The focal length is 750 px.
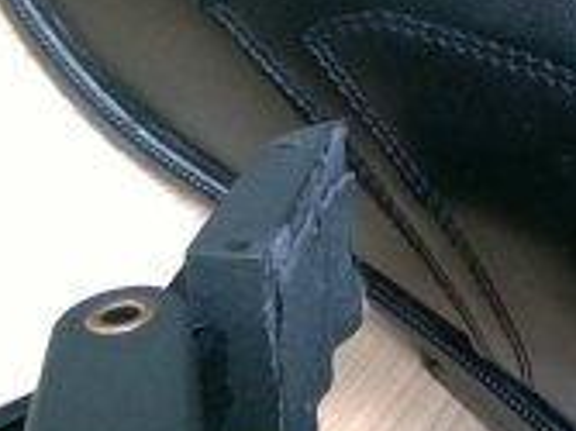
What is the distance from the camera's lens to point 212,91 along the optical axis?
119mm

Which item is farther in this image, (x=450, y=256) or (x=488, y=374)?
(x=488, y=374)

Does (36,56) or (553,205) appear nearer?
(553,205)

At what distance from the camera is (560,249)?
0.095 m

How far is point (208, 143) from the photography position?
5.60 inches

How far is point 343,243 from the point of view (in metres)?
0.097

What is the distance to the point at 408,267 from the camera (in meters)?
0.107

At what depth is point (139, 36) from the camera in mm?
132

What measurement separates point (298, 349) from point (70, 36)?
102 mm

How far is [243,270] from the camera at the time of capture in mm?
72

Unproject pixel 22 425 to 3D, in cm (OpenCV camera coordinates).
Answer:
(-2.3, 1.9, 7.5)

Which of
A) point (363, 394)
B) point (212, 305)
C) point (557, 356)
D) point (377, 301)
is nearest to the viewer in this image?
point (212, 305)

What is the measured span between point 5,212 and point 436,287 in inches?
3.79

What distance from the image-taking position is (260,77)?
105 millimetres

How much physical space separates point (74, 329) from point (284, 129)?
0.045 meters

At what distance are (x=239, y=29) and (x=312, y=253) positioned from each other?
0.049 m

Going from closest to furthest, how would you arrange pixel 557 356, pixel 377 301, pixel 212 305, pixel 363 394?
pixel 212 305
pixel 557 356
pixel 377 301
pixel 363 394

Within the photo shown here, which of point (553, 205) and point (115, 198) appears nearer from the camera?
point (553, 205)

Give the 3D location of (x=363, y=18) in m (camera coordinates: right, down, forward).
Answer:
(0.011, -0.027, 0.103)

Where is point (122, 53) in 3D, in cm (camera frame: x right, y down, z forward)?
(-3.0, -3.1, 15.1)

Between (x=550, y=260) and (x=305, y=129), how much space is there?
0.037 metres

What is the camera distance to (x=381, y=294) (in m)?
0.137

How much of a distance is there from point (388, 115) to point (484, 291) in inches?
1.23
